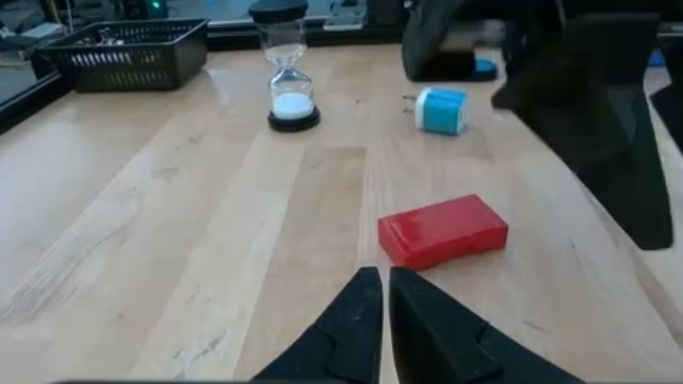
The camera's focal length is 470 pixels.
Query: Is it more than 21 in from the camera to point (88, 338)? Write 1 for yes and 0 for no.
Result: 0
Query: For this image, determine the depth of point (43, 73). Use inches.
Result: 22.2 in.
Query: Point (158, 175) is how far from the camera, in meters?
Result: 0.347 m.
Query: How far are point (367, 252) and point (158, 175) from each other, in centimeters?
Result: 18.2 cm.
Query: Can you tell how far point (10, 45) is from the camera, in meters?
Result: 3.515 m.
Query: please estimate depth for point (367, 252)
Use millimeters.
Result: 257 mm.
